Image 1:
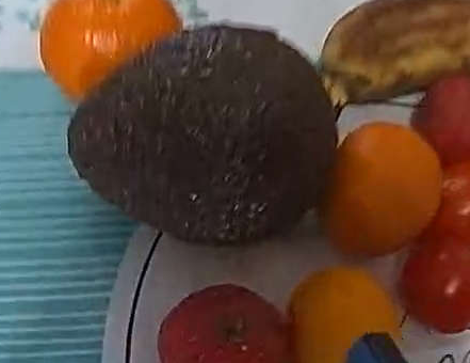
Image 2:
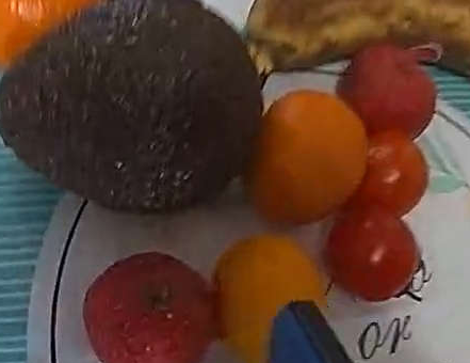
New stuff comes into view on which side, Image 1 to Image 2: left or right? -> right
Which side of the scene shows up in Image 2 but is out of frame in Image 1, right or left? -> right
